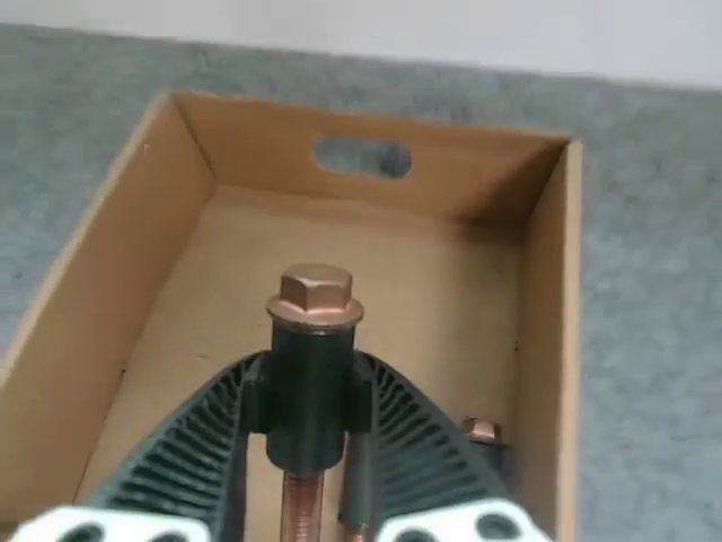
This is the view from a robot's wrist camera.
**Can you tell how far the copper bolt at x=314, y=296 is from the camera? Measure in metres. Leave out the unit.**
0.111

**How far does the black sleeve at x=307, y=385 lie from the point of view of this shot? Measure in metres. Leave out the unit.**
0.114

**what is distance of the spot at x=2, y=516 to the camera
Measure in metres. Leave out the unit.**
0.174

